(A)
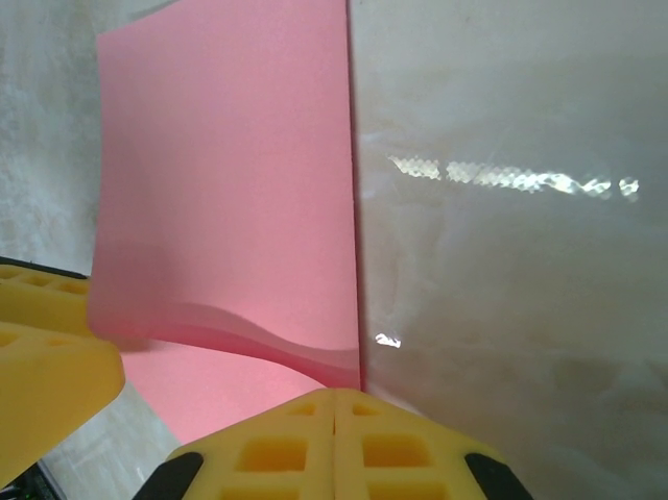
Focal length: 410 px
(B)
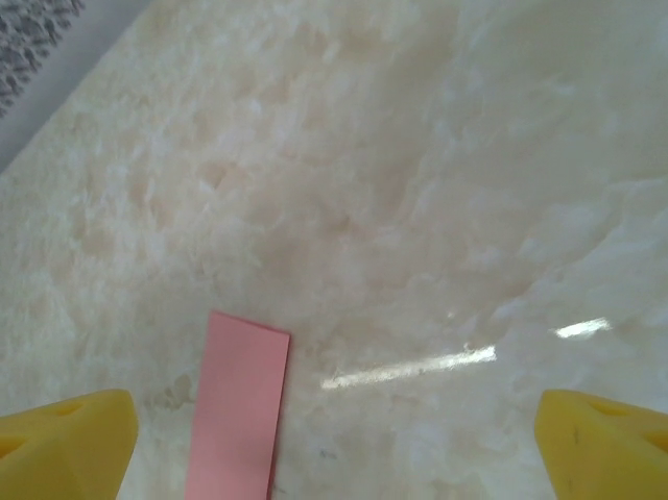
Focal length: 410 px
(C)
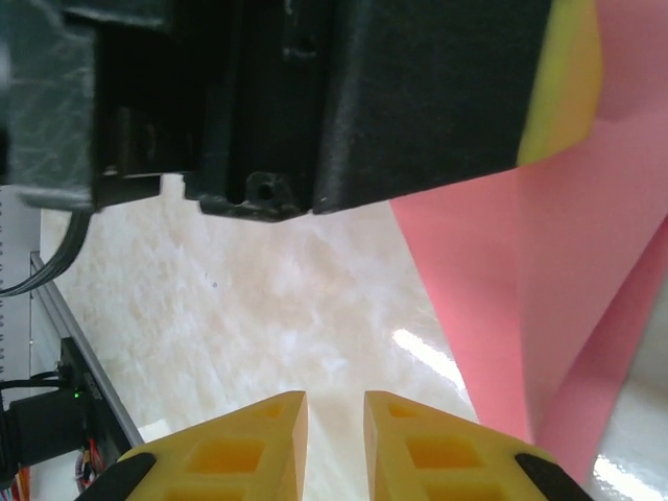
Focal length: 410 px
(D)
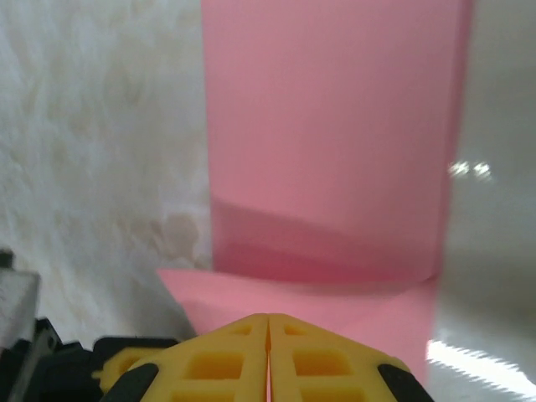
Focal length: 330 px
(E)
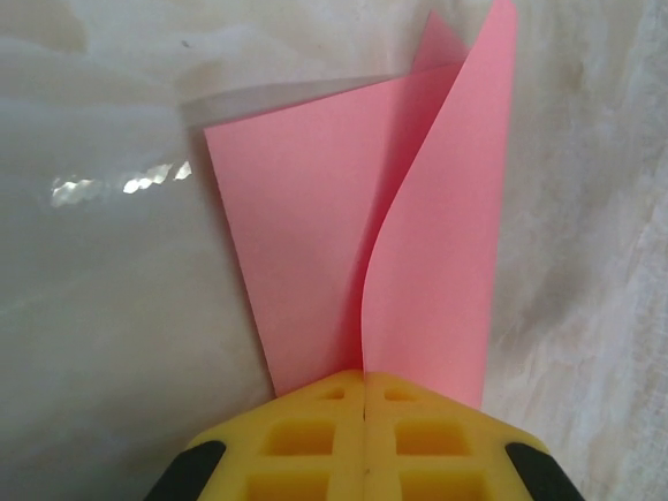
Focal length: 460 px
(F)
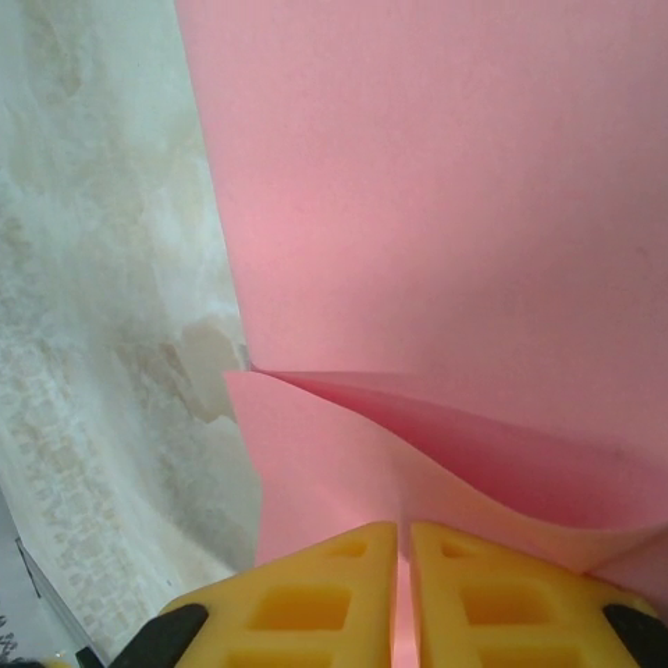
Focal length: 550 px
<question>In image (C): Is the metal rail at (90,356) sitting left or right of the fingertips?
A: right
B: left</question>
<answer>B: left</answer>
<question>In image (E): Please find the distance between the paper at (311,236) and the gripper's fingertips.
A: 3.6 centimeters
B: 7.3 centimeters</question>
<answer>A: 3.6 centimeters</answer>
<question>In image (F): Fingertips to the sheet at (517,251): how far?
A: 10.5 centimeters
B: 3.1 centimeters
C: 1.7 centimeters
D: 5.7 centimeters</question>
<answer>D: 5.7 centimeters</answer>
